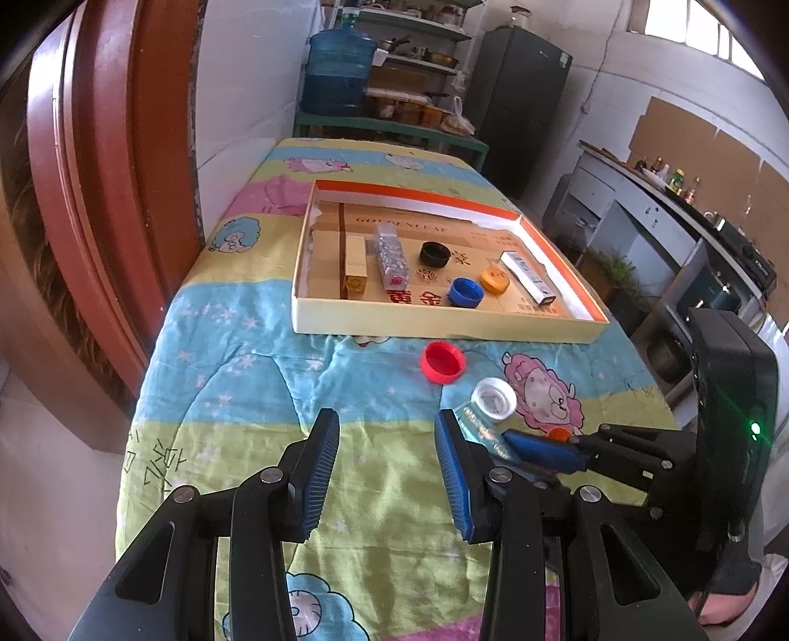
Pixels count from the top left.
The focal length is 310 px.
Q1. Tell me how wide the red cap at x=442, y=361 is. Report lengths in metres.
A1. 0.031

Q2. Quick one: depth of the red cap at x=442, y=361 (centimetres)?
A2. 21.7

